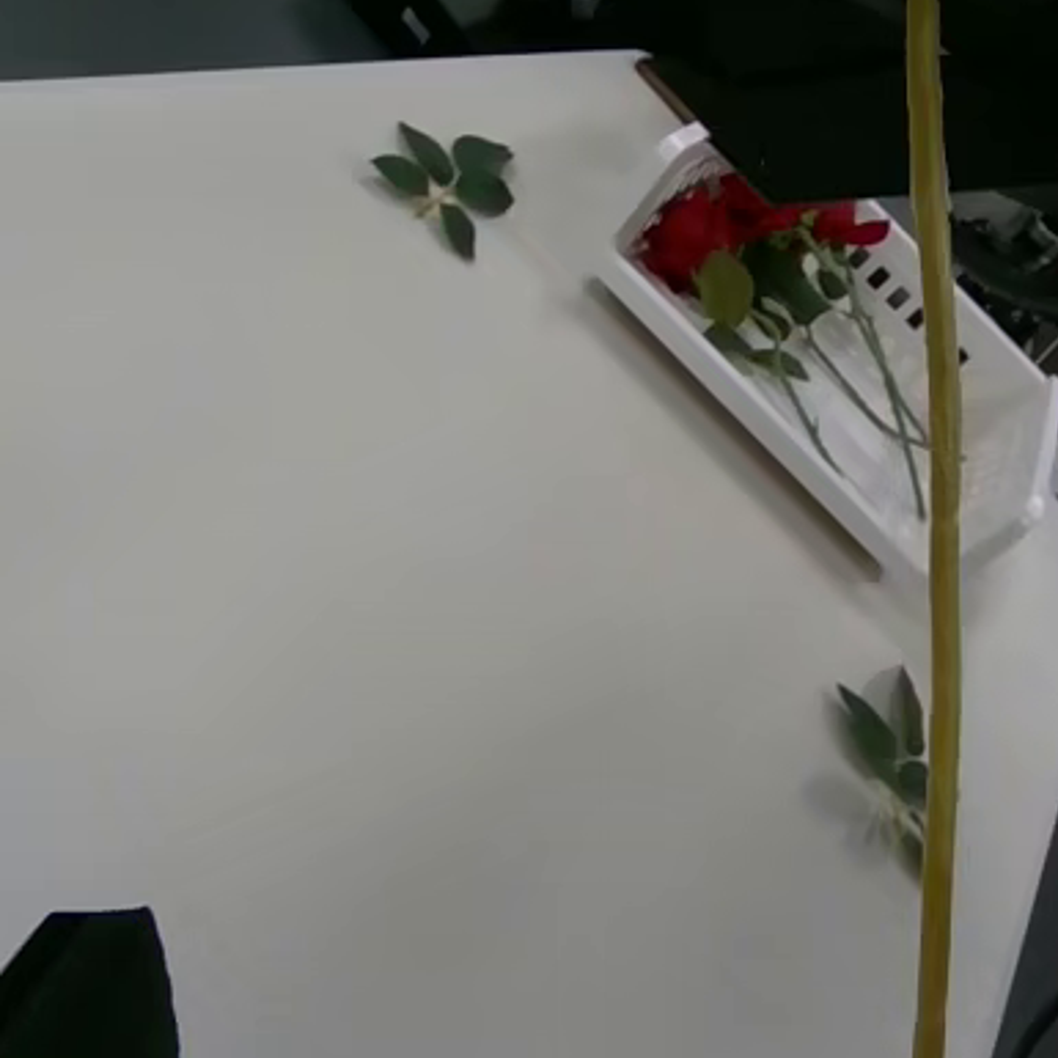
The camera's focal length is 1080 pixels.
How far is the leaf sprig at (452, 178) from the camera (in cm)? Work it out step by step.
True size ≈ 8.6 cm
Opposite edges: (399, 138), (500, 214)
Size in pixels = √((500 - 399)² + (214 - 138)²) = 126 px
Depth = focal length × true size / size in pixels = 1080 × 8.6 / 126 = 73.7 cm
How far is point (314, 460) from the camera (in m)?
0.535
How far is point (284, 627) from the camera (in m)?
0.468
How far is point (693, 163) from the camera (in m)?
0.782
